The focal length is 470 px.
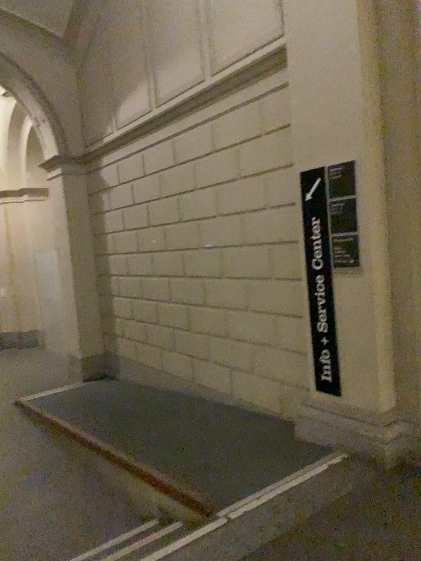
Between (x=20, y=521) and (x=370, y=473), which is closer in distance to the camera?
(x=370, y=473)

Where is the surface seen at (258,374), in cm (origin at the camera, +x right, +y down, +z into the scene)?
(42, 85, 393)

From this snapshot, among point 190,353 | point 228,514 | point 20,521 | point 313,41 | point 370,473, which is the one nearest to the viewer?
point 228,514

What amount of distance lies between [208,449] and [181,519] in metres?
0.80

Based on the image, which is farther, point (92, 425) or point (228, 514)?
point (92, 425)

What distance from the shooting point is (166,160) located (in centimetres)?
478

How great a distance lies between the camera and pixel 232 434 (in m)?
3.57

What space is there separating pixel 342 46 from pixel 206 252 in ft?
7.04

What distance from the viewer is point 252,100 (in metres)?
3.66

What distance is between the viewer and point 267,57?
345cm

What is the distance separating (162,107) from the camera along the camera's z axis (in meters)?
4.76

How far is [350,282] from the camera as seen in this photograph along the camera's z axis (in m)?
2.88

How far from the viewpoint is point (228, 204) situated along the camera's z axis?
405 centimetres

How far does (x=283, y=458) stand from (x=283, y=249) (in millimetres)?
1486

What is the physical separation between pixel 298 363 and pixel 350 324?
0.76 meters

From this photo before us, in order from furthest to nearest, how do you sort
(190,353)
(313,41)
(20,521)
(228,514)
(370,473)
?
1. (190,353)
2. (20,521)
3. (313,41)
4. (370,473)
5. (228,514)

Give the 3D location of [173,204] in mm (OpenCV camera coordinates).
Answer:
(-371, -721, 4758)

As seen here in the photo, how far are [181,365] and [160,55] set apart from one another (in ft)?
10.7

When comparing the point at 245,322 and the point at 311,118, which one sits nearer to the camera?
the point at 311,118

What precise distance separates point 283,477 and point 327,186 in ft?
5.87

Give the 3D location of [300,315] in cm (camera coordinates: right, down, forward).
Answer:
(68, 31, 351)

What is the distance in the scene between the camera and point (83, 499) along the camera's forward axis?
339 cm

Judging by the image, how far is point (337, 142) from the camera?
9.36ft
